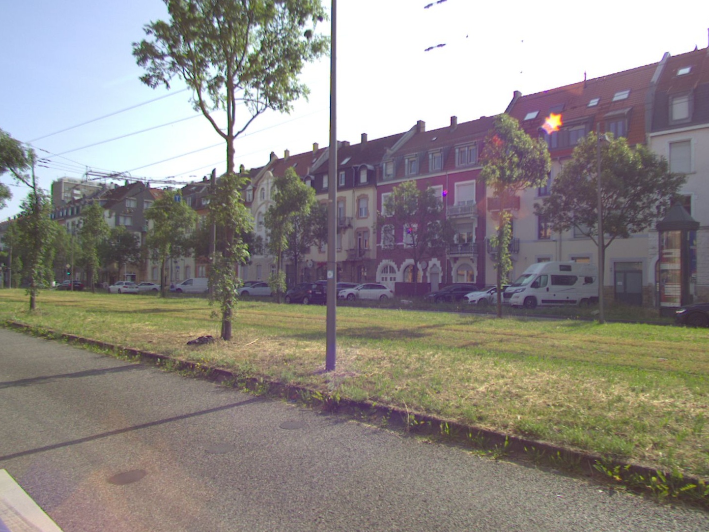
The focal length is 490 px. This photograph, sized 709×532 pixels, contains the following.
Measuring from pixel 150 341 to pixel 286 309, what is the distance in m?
12.5

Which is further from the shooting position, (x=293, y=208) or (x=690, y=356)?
(x=293, y=208)

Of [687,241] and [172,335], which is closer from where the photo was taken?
[172,335]

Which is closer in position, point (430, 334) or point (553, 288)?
point (430, 334)

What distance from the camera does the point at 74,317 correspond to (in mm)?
16183

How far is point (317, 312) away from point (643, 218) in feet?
63.2

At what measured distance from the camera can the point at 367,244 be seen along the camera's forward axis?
52.8 meters

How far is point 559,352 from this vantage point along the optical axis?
28.8 ft

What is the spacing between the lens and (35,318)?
15221 mm

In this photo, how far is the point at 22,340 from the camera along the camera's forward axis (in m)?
11.5

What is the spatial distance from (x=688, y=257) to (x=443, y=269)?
877 inches

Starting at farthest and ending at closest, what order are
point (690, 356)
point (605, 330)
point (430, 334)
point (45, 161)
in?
point (45, 161) → point (605, 330) → point (430, 334) → point (690, 356)

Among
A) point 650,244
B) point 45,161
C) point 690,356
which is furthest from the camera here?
point 650,244

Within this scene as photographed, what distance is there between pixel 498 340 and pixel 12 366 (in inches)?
356

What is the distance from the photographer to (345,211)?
51.4m

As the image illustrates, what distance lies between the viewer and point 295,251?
1717 inches

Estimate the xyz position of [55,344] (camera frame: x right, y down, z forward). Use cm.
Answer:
(-635, 164, 1058)

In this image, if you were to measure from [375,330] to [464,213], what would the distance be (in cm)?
3005

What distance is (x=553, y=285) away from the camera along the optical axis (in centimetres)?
2703

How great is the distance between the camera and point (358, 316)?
17.7m

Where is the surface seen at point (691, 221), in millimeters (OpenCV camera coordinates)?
(15111, -1963, 21623)

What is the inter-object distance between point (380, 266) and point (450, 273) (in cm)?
823

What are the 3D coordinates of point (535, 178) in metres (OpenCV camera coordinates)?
(6.29, -2.94, 16.87)
